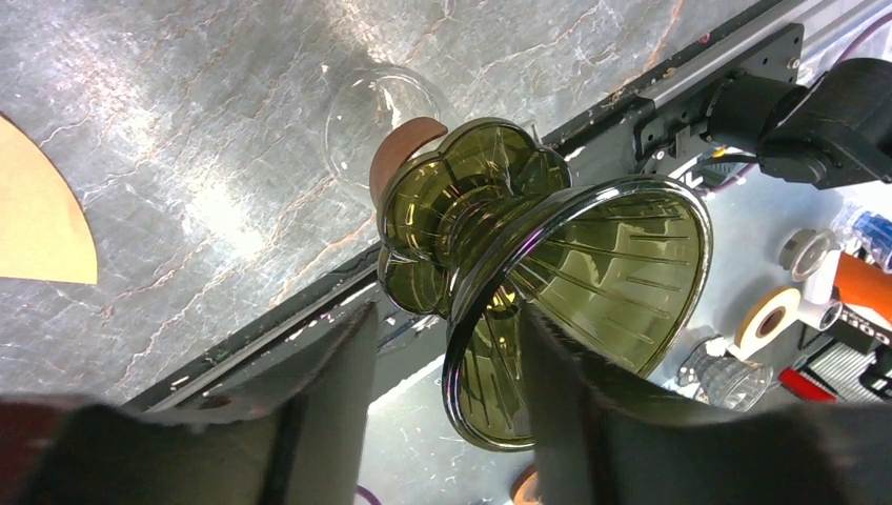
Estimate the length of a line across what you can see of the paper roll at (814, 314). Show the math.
True size ≈ 6.1 cm
Edge pixels: (798, 314), (839, 315)
Size in the image = √((839 - 798)² + (315 - 314)²) = 41 px
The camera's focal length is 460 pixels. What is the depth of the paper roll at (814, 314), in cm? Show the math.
Distance from the camera = focal length · true size / size in the image = 460 · 6.1 / 41 = 68.4 cm
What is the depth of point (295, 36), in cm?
25.2
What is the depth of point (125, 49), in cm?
22.2
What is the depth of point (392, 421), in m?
0.45
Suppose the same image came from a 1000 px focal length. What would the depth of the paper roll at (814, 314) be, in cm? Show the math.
Distance from the camera = focal length · true size / size in the image = 1000 · 6.1 / 41 = 148.8 cm
